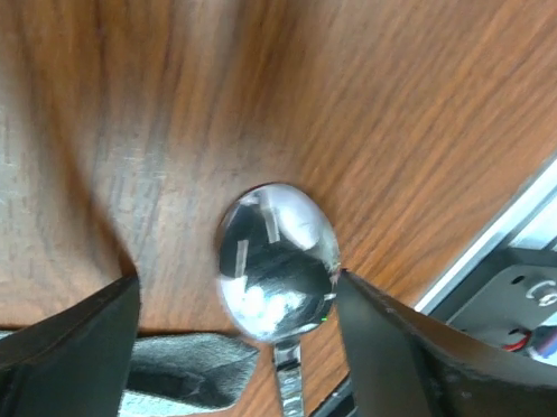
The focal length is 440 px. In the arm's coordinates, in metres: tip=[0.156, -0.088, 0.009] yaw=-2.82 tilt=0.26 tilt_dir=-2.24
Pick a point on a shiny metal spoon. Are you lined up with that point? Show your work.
Shiny metal spoon: at (275, 257)
Going straight down, the gripper lands at: (234, 281)
Offset right in the image ≈ 0.013 m
Offset up in the image ≈ 0.014 m
Image right, in the arm's axes = (cos(yaw), sin(yaw)) = (cos(-2.82), sin(-2.82)) = (-0.949, -0.316)
Image up, in the arm's axes = (-sin(yaw), cos(yaw)) = (0.316, -0.949)
Move = offset right × image right + offset up × image up = 0.013 × (-0.949, -0.316) + 0.014 × (0.316, -0.949) = (-0.008, -0.017) m
Goal = tip + move = (0.156, -0.088) + (-0.008, -0.017) = (0.148, -0.105) m
Distance to move = √((-0.008)² + (-0.017)²) = 0.019 m
Lined up (within 0.02 m)? 0.019 < 0.02, so yes
